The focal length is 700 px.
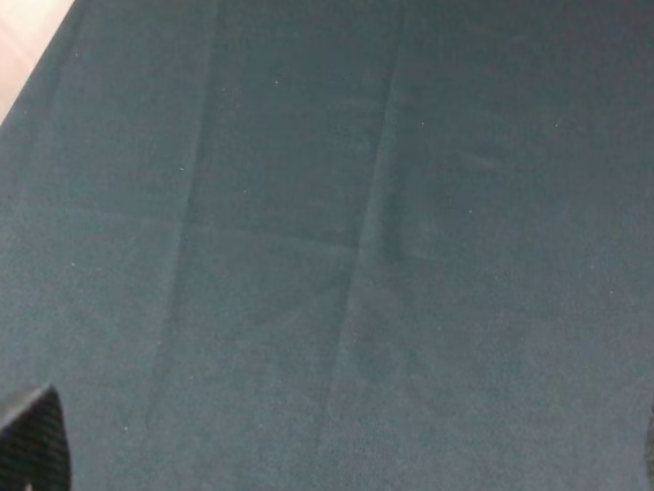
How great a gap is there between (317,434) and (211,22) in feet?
0.988

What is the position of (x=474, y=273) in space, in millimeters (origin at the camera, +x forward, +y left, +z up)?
(403, -85, -16)

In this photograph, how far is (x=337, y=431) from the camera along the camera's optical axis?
352 mm

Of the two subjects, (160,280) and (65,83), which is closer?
(160,280)

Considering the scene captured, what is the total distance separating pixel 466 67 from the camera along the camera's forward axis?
48.8cm

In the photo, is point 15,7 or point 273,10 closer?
point 273,10

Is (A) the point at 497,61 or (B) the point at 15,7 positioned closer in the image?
(A) the point at 497,61

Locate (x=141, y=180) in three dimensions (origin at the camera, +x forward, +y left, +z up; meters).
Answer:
(0.423, 0.112, 0.039)

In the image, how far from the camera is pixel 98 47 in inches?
18.84

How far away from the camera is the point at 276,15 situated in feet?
1.654

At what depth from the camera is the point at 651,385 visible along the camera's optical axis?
0.374m

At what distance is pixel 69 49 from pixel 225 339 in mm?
241

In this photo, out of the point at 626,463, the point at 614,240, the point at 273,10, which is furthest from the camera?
the point at 273,10

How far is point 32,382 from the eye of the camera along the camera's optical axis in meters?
0.357

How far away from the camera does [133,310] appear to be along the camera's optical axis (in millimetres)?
379

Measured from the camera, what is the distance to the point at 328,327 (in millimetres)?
380

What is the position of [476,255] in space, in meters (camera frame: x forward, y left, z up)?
(0.409, -0.087, -0.006)

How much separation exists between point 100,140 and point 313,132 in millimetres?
132

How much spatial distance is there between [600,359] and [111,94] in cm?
33.7

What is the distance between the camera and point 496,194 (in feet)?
1.418

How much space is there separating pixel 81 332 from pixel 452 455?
0.661ft

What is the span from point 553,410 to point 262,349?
0.503 ft

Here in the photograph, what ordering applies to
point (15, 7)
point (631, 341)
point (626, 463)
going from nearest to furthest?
point (626, 463)
point (631, 341)
point (15, 7)
